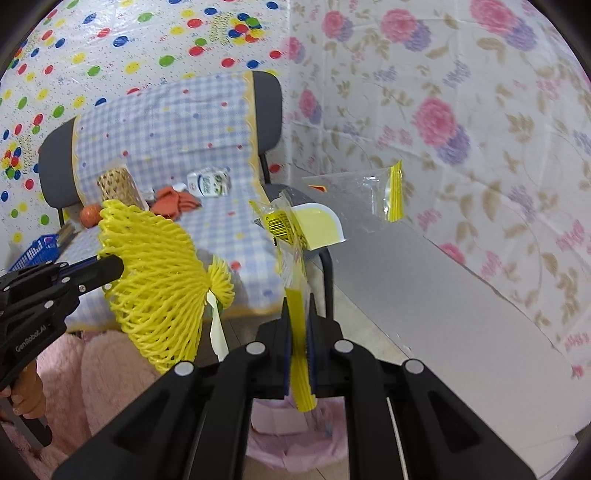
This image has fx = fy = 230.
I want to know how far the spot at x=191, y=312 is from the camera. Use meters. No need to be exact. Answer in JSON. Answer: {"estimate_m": 0.19}
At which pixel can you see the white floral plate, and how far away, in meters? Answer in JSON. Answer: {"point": null, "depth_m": null}
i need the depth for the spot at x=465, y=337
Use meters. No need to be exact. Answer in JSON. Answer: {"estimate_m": 0.43}
